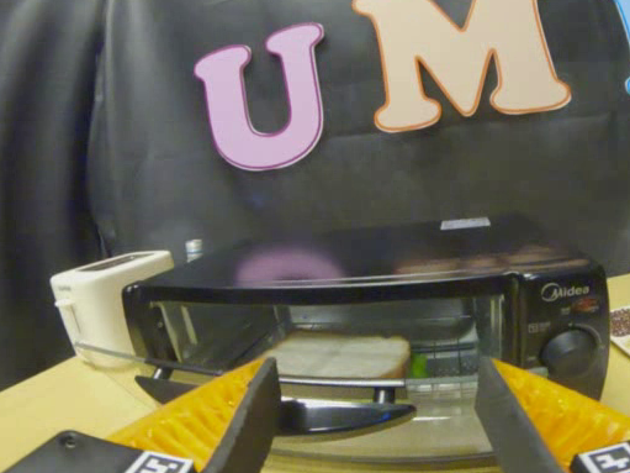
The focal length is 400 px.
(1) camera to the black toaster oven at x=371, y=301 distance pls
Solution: Maybe 24.5 centimeters.
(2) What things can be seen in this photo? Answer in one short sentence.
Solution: A black toaster oven with a slice of bread inside, a white appliance, a yellowish table, a dark backdrop with large letters, and orange and black gripper fingers are in view.
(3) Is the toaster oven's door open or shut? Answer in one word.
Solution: Open
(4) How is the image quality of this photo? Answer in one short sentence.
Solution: The image is somewhat soft and grainy, but the main objects are still easy to make out.
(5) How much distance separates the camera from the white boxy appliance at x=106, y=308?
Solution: The depth is 55.0 centimeters.
